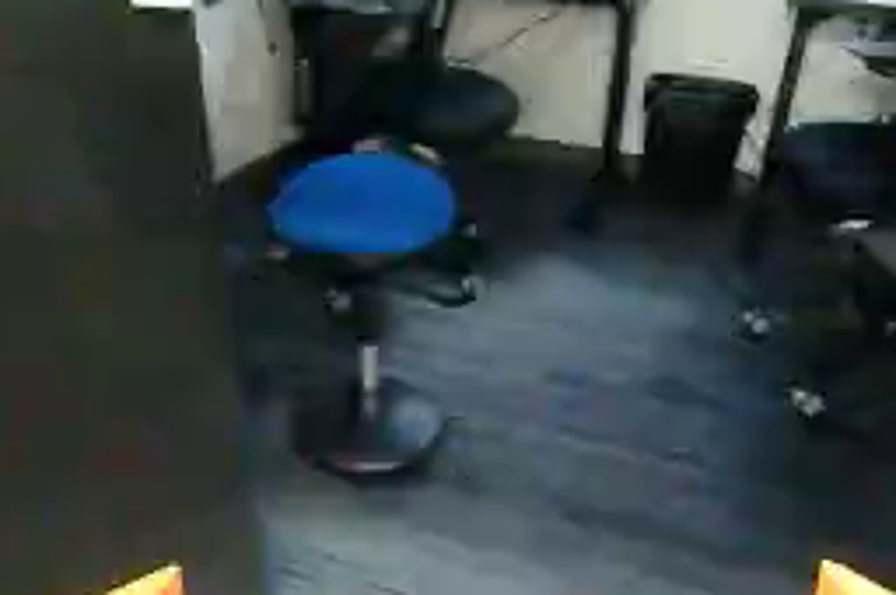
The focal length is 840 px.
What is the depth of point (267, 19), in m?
2.774
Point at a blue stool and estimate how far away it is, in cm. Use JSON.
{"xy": [351, 215], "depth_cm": 139.4}
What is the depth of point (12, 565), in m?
0.562
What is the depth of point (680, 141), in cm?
282.7
